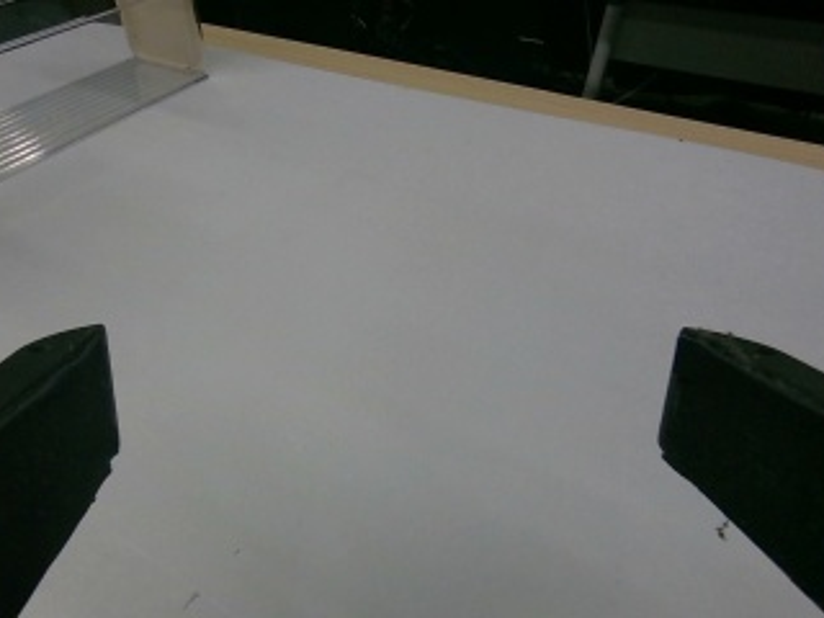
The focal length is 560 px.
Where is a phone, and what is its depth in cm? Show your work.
Position in the image: (158, 29)
Endpoints: (127, 34), (202, 34)
Size in pixels = 202 - 127 = 75 px
Physical size ≈ 5.9 cm
Distance from the camera = focal length * physical size / size in pixels = 560 * 5.9 / 75 = 44.1 cm
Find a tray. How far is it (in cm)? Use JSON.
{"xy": [11, 117], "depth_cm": 37.9}
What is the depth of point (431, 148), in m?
0.37
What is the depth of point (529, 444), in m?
0.21
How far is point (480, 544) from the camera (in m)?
0.18
